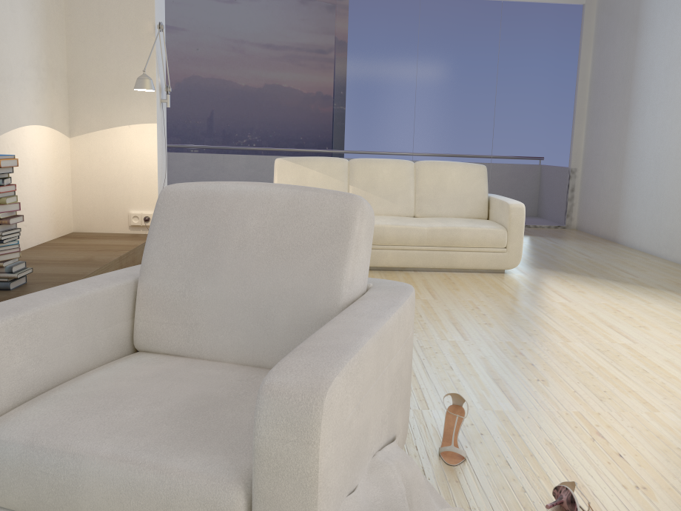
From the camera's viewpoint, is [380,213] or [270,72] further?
[270,72]

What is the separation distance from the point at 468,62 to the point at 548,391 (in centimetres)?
609

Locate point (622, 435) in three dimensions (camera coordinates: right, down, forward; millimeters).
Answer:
(991, 632, 2288)

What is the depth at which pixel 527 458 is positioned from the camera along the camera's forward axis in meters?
2.09

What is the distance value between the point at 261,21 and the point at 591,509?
13.0 meters

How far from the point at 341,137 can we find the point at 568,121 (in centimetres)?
284

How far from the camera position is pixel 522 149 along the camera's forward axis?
8.19m

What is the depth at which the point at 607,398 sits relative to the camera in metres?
2.62

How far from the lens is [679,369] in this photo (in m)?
3.01

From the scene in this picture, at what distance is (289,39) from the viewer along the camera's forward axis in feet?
45.5

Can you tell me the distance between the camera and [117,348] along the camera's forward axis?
1.83 meters

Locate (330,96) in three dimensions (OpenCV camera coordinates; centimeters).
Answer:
(-22, -359, 1486)

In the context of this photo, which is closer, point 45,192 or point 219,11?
point 45,192

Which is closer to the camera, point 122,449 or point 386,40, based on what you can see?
point 122,449

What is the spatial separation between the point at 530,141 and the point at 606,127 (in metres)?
0.96

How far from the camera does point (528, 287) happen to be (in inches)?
185

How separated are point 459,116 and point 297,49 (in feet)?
22.9

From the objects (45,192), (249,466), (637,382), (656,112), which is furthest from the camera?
(656,112)

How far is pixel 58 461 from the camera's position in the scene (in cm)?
129

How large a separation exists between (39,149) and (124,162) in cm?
75

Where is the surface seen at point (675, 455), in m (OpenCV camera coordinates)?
(1.11, 0.66, 2.15)

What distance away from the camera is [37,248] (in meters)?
4.74

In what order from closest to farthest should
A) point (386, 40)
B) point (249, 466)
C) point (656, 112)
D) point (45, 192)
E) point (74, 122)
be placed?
point (249, 466), point (45, 192), point (74, 122), point (656, 112), point (386, 40)
